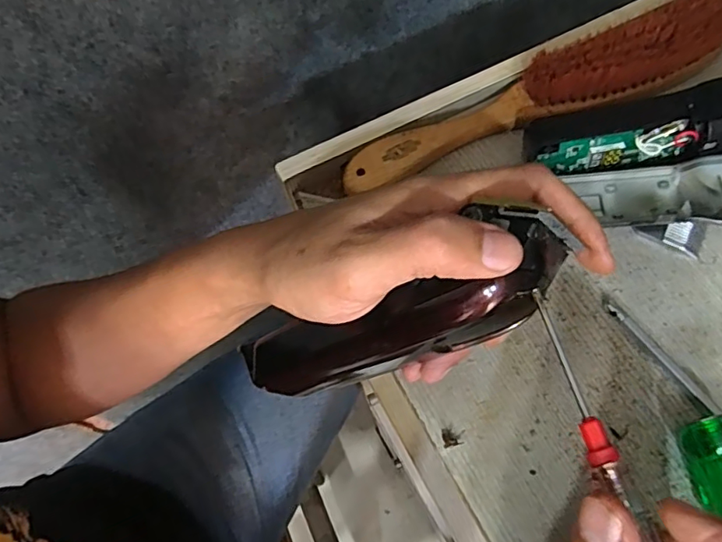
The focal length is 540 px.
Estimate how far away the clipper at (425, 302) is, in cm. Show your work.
Endpoints: (258, 388), (539, 212)
Real size: about 14.8 cm
Apparent size = sqrt((539 - 258)^2 + (388 - 212)^2) = 332 px
Depth = focal length * real size / apparent size = 540 * 14.8 / 332 = 24.1 cm
